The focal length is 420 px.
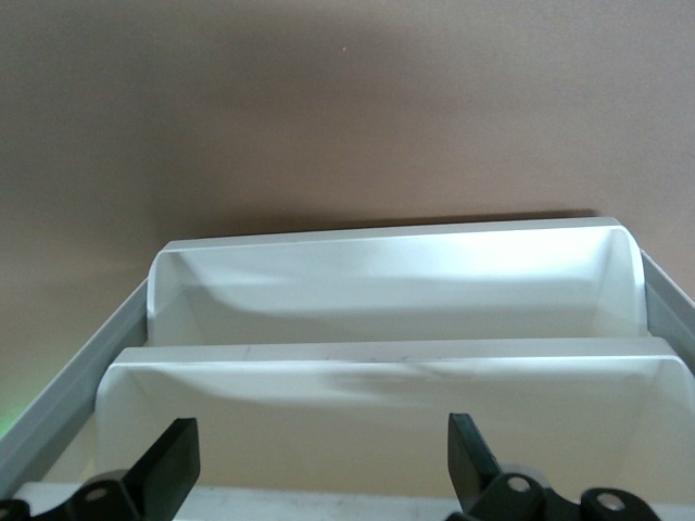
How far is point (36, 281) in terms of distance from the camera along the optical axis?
29.0cm

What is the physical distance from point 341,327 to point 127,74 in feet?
0.569

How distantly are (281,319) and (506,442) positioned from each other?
136mm

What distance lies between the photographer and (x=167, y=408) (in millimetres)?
199

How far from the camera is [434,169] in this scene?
22.4 centimetres

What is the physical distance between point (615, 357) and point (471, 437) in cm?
7.9

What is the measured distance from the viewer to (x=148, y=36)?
0.196 m

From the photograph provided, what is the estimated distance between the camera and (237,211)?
0.812ft

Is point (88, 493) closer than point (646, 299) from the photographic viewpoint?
Yes

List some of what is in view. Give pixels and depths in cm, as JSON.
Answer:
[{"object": "white drawer fronts", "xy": [390, 370], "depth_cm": 17.8}]

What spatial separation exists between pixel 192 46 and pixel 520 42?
0.151 m

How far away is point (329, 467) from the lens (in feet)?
0.670

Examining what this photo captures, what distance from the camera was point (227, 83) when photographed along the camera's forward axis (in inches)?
8.12

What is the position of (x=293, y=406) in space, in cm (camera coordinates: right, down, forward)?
(-2.6, 6.4, 19.1)

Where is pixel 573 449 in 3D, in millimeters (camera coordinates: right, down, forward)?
(101, 83, 188)

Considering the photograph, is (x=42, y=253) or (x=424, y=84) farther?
(x=42, y=253)

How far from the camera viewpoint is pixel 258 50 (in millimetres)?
197

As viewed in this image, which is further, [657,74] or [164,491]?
[657,74]
